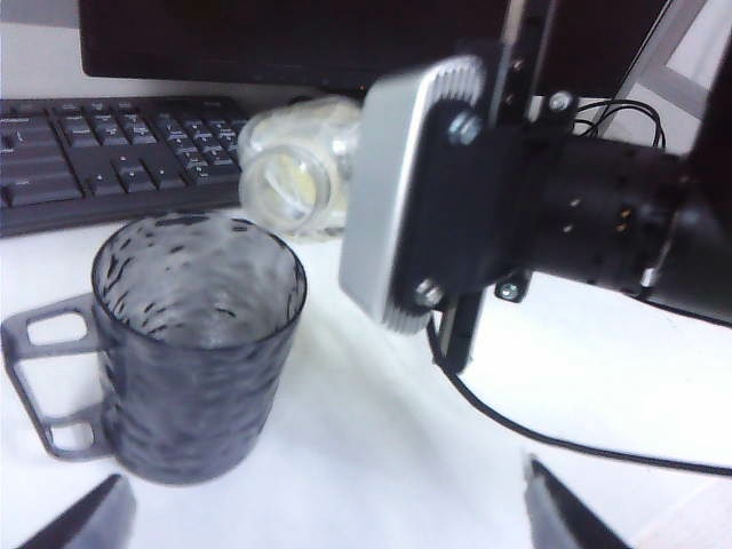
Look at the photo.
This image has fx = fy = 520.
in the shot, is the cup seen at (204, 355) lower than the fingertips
No.
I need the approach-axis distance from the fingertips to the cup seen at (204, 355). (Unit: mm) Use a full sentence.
Only counting the approach direction, the cup seen at (204, 355) is forward of the fingertip plane by 63 millimetres.
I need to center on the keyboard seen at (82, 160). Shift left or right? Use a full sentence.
From the hand's current position, the keyboard seen at (82, 160) is to the left.
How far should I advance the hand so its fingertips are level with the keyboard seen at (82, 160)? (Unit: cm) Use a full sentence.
The approach depth from the fingertips to the keyboard seen at (82, 160) is about 26.2 centimetres.
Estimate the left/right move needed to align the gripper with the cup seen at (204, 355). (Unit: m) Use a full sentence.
For the fingers to line up with the cup seen at (204, 355), the hand should shift 0.044 metres left.
